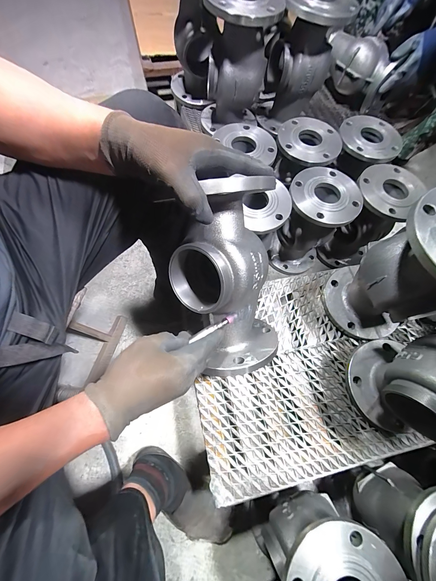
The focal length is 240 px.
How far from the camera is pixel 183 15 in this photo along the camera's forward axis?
62.7cm

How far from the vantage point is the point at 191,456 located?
60.5cm

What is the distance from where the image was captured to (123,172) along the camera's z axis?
297 millimetres

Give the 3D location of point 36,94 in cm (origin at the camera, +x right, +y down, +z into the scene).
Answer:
(-20.8, -22.5, 27.5)

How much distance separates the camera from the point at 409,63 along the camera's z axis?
2.270 feet

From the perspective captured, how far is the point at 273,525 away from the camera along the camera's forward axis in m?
0.448

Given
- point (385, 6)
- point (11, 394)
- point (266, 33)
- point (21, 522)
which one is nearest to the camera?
point (21, 522)

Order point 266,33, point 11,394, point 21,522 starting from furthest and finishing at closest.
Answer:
point 266,33
point 11,394
point 21,522

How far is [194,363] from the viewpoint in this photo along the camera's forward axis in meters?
0.292

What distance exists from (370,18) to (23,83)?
1328 millimetres

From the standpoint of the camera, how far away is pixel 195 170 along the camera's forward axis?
10.58 inches

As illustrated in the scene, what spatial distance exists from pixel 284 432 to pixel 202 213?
1.429 feet

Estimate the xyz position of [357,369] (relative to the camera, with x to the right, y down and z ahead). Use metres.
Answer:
(0.288, 0.164, 0.498)

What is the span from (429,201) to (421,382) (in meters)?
0.259

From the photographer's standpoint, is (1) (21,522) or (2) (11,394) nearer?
(1) (21,522)

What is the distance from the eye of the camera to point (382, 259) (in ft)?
1.348

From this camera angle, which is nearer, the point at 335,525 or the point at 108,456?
the point at 335,525

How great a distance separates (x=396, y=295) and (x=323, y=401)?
25.2cm

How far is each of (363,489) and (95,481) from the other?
0.598 meters

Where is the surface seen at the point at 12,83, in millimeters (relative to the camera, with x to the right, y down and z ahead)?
(-234, -235, 273)

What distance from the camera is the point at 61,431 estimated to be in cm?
22.5

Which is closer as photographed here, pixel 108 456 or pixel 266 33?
pixel 108 456

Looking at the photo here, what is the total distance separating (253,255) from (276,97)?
69.8cm
